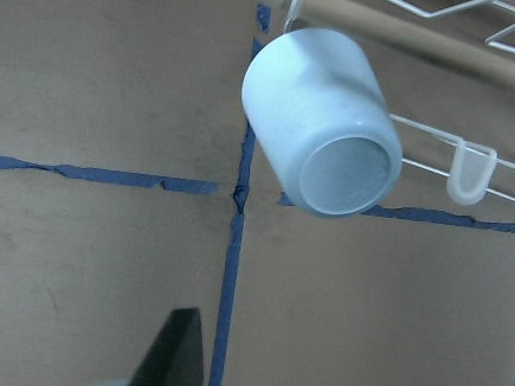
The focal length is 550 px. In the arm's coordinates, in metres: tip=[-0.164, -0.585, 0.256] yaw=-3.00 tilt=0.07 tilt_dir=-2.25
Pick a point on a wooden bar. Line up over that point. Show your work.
Wooden bar: at (477, 69)
Spot straight below the gripper: (325, 184)
Gap right in the image: about 0.057 m
Gap up in the image: about 0.077 m
Image right, in the arm's axes = (cos(yaw), sin(yaw)) = (cos(-3.00), sin(-3.00)) = (-0.990, -0.141)
Image up, in the arm's axes = (-sin(yaw), cos(yaw)) = (0.141, -0.990)
Move = gap right * image right + gap up * image up = 0.057 * (-0.990, -0.141) + 0.077 * (0.141, -0.990) = (-0.046, -0.084) m
New position = tip + move = (-0.164, -0.585) + (-0.046, -0.084) = (-0.210, -0.669) m
Distance to move = sqrt((-0.046)^2 + (-0.084)^2) = 0.096 m
Already lined up (within 0.02 m)? 0.096 >= 0.02, so no
